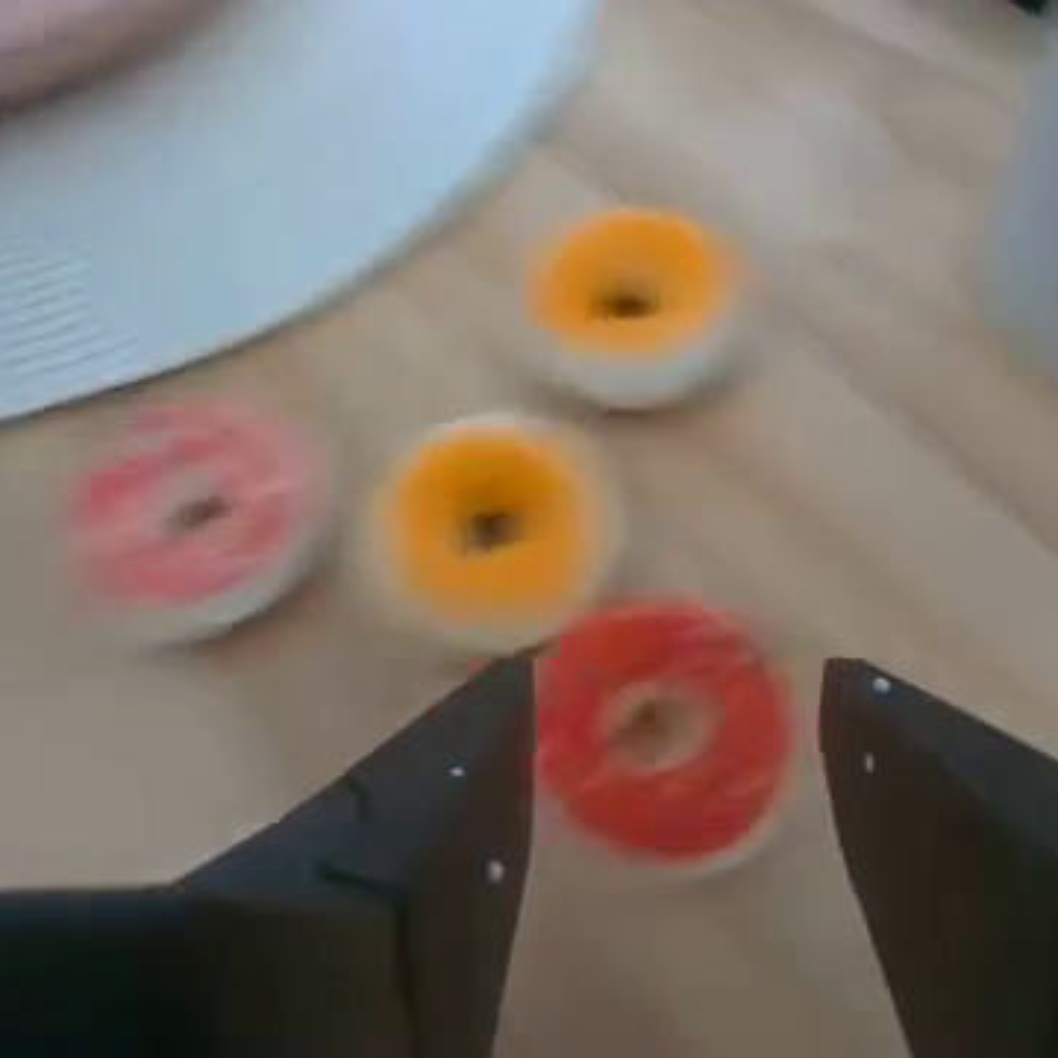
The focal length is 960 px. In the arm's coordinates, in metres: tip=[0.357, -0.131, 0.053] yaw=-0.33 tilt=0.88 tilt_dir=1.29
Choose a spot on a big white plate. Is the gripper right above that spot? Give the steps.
Big white plate: at (110, 221)
Where the gripper would land: (689, 807)
Offset right in the image ≈ -0.139 m
Offset up in the image ≈ 0.150 m
Image right, in the arm's axes = (cos(yaw), sin(yaw)) = (cos(-0.33), sin(-0.33)) = (0.946, -0.324)
Image up, in the arm's axes = (-sin(yaw), cos(yaw)) = (0.324, 0.946)
Move = offset right × image right + offset up × image up = -0.139 × (0.946, -0.324) + 0.150 × (0.324, 0.946) = (-0.083, 0.187) m
Target = tip + move = (0.357, -0.131) + (-0.083, 0.187) = (0.274, 0.056) m
Distance to move = √((-0.083)² + 0.187²) = 0.205 m
Lined up (within 0.02 m)? 0.205 ≥ 0.02, so no
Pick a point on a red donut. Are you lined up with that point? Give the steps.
Red donut: at (659, 730)
Where the gripper would land: (689, 807)
Offset right in the image ≈ -0.004 m
Offset up in the image ≈ 0.012 m
Image right, in the arm's axes = (cos(yaw), sin(yaw)) = (cos(-0.33), sin(-0.33)) = (0.946, -0.324)
Image up, in the arm's axes = (-sin(yaw), cos(yaw)) = (0.324, 0.946)
Move = offset right × image right + offset up × image up = -0.004 × (0.946, -0.324) + 0.012 × (0.324, 0.946) = (0.000, 0.013) m
Target = tip + move = (0.357, -0.131) + (0.000, 0.013) = (0.357, -0.118) m
Distance to move = √(0.000² + 0.013²) = 0.013 m
Lined up (within 0.02 m)? 0.013 < 0.02, so yes
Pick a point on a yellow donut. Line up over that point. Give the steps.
Yellow donut: at (489, 530)
Where the gripper would land: (689, 807)
Offset right in the image ≈ -0.036 m
Offset up in the image ≈ 0.051 m
Image right, in the arm's axes = (cos(yaw), sin(yaw)) = (cos(-0.33), sin(-0.33)) = (0.946, -0.324)
Image up, in the arm's axes = (-sin(yaw), cos(yaw)) = (0.324, 0.946)
Move = offset right × image right + offset up × image up = -0.036 × (0.946, -0.324) + 0.051 × (0.324, 0.946) = (-0.018, 0.060) m
Target = tip + move = (0.357, -0.131) + (-0.018, 0.060) = (0.339, -0.071) m
Distance to move = √((-0.018)² + 0.060²) = 0.063 m
Lined up before the move (within 0.02 m)? 0.063 ≥ 0.02, so no
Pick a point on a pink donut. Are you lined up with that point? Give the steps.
Pink donut: at (192, 515)
Where the gripper would land: (689, 807)
Offset right in the image ≈ -0.092 m
Offset up in the image ≈ 0.055 m
Image right, in the arm's axes = (cos(yaw), sin(yaw)) = (cos(-0.33), sin(-0.33)) = (0.946, -0.324)
Image up, in the arm's axes = (-sin(yaw), cos(yaw)) = (0.324, 0.946)
Move = offset right × image right + offset up × image up = -0.092 × (0.946, -0.324) + 0.055 × (0.324, 0.946) = (-0.069, 0.082) m
Target = tip + move = (0.357, -0.131) + (-0.069, 0.082) = (0.288, -0.049) m
Distance to move = √((-0.069)² + 0.082²) = 0.107 m
Lined up (within 0.02 m)? 0.107 ≥ 0.02, so no
